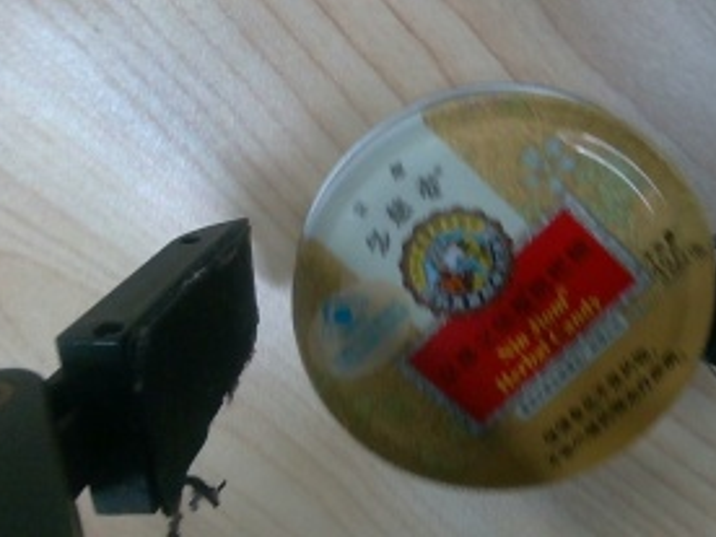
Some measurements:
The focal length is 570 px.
The round tin is approximately 6.9 centimetres in width.
The red label is at a depth of 9.5 centimetres.
The true length of the red label, not its pixel size, is 3.6 centimetres.
Relative to the camera, the round tin sits at a depth of 9.2 centimetres.
